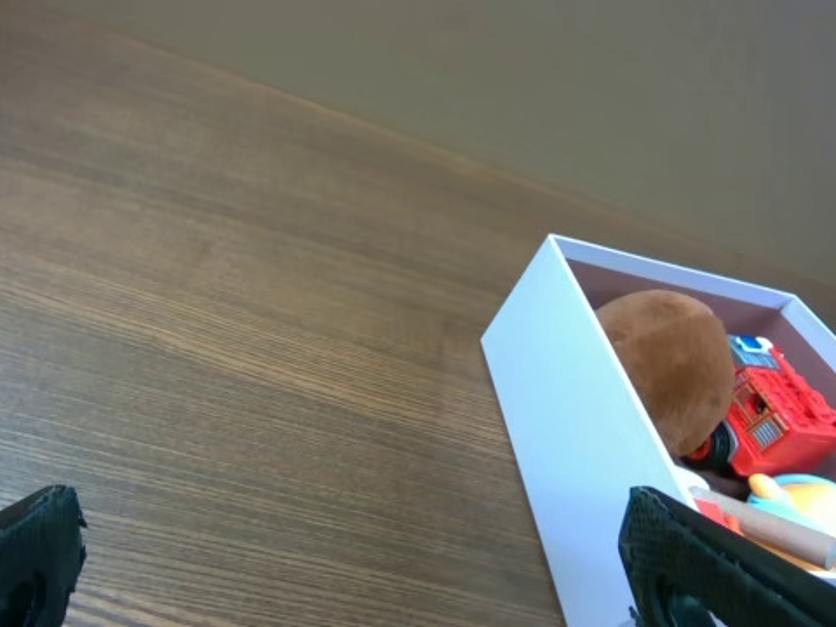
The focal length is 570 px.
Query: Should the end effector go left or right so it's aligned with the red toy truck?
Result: Right
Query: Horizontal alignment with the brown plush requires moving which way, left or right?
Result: Right
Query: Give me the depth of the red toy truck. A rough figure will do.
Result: About 30 centimetres
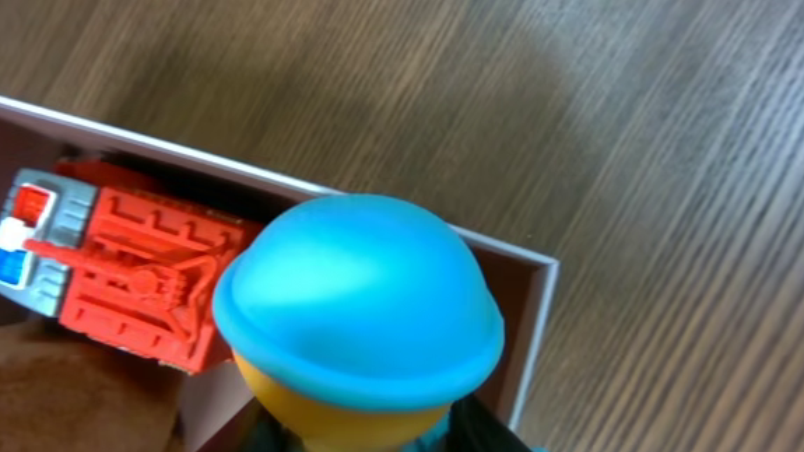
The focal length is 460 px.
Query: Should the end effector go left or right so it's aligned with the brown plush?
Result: Left
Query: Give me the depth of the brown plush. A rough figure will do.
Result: About 14 centimetres
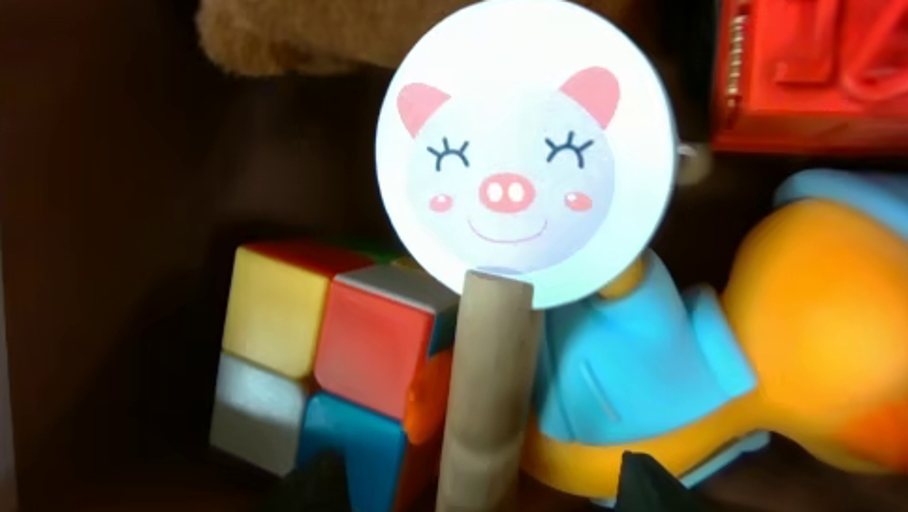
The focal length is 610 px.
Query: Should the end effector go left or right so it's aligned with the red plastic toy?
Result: Right
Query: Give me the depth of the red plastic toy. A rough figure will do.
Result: About 7 centimetres
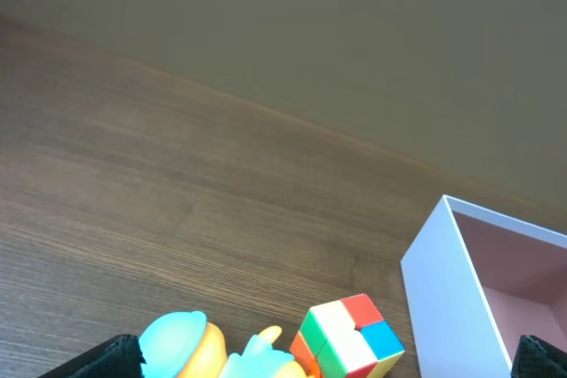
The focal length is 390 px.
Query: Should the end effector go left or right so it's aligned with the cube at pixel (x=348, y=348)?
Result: Right
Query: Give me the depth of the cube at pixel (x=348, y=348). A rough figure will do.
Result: About 24 centimetres
